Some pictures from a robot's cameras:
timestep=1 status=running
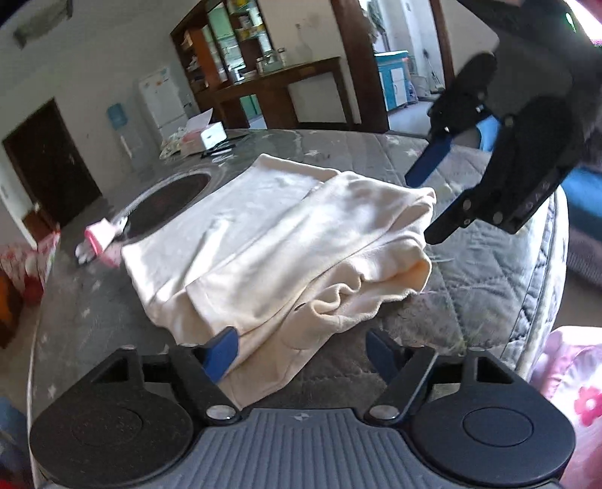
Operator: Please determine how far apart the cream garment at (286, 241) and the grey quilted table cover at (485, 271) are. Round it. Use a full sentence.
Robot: A straight line from the cream garment at (286, 241) to the grey quilted table cover at (485, 271) would be 0.17 metres long.
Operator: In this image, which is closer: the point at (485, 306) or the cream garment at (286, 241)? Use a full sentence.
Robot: Of the point at (485, 306) and the cream garment at (286, 241), the camera is closer to the point at (485, 306).
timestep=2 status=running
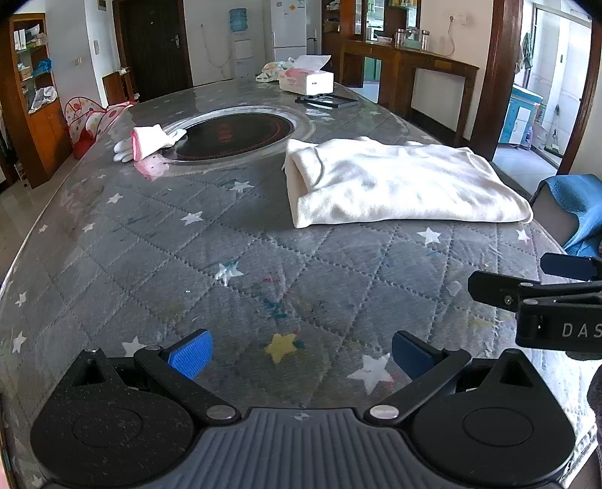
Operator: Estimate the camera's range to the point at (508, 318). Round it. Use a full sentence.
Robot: The distance between the camera and the point at (508, 318) comes out to 0.18 metres.
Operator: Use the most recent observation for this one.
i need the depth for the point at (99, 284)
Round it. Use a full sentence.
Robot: From the lens, the point at (99, 284) is about 0.21 metres away.
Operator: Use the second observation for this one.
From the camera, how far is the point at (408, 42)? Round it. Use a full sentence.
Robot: The point at (408, 42) has a depth from the camera of 1.56 metres.
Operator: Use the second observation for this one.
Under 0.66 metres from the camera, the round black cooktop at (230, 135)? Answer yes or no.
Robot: Yes
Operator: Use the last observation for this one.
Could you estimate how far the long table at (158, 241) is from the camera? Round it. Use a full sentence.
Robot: From the lens, the long table at (158, 241) is about 0.24 metres away.
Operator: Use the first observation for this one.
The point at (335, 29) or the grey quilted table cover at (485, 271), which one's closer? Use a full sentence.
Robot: When the grey quilted table cover at (485, 271) and the point at (335, 29) are compared by distance to the camera, the closer is the grey quilted table cover at (485, 271).
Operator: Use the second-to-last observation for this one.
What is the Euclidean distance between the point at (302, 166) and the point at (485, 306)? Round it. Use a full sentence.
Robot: The 3D distance between the point at (302, 166) and the point at (485, 306) comes to 0.30 metres.
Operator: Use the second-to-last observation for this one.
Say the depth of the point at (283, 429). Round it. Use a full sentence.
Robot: The photo places the point at (283, 429) at a depth of 0.06 metres.
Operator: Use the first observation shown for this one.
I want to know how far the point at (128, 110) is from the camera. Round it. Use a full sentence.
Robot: Measured from the camera, the point at (128, 110) is 3.08 metres away.
